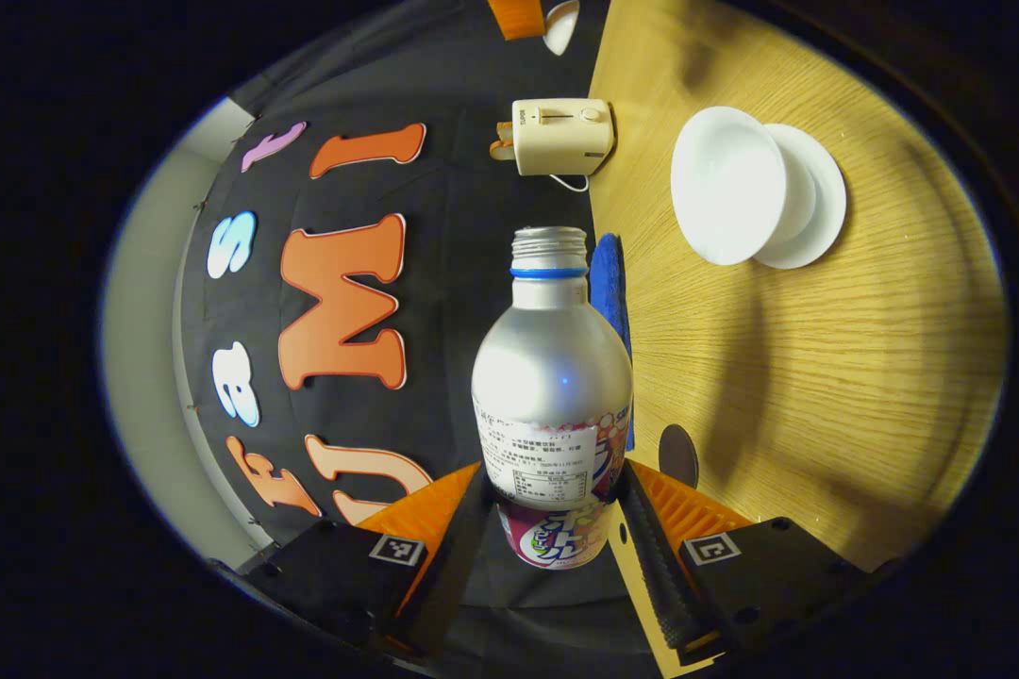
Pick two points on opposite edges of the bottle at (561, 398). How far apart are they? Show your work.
Physical size ~ 5.5 cm
Edge pixels: (473, 398), (630, 398)
Apparent size = 630 - 473 = 157 px
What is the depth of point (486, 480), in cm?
12.5
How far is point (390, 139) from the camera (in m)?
0.430
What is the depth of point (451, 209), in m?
0.509
